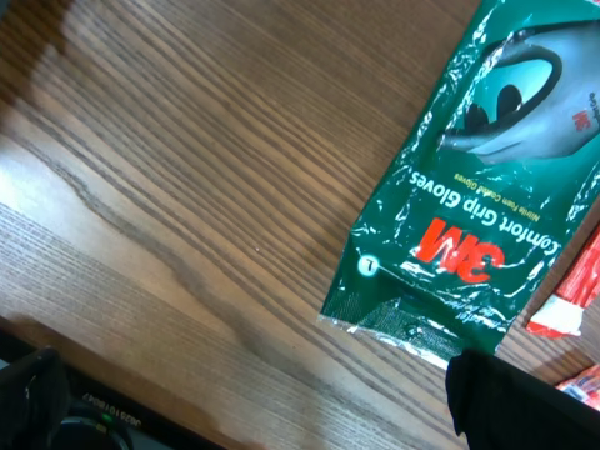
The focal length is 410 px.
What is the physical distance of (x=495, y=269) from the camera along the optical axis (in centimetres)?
28.1

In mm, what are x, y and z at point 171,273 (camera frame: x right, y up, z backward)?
(-88, -33, -272)

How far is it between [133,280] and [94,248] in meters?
0.03

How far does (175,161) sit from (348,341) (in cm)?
17.8

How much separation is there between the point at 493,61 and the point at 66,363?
0.34 meters

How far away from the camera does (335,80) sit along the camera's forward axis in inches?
9.79

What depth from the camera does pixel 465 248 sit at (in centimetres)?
27.4

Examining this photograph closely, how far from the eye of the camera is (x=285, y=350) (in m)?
0.30

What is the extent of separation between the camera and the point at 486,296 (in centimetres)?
28.8

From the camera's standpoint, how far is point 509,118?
0.827 feet

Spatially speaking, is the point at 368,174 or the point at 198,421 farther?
the point at 198,421

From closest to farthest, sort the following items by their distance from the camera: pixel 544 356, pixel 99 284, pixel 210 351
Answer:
1. pixel 99 284
2. pixel 210 351
3. pixel 544 356

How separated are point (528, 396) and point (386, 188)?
7.66 inches

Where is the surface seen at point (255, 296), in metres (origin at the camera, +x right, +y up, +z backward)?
(-0.032, -0.050, -0.284)

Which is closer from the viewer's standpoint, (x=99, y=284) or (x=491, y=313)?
(x=99, y=284)

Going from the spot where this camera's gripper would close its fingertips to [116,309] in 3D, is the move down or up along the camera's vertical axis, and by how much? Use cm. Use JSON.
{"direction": "down", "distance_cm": 2.5}

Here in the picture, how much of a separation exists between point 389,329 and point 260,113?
0.542 feet

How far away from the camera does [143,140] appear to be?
0.803ft

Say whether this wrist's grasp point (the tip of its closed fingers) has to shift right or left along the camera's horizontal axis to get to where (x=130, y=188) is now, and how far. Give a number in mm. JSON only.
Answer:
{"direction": "left", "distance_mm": 99}

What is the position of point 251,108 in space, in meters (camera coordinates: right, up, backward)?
(-0.030, 0.072, -0.247)

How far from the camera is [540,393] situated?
74mm

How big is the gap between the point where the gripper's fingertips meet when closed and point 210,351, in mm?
214

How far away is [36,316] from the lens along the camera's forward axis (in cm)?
26.9

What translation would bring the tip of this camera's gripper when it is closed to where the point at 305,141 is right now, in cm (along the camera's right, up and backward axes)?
(1.3, 8.6, -16.3)

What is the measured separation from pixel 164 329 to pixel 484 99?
0.26m

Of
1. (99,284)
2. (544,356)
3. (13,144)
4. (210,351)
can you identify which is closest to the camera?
(13,144)

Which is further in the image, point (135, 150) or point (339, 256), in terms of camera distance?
point (339, 256)
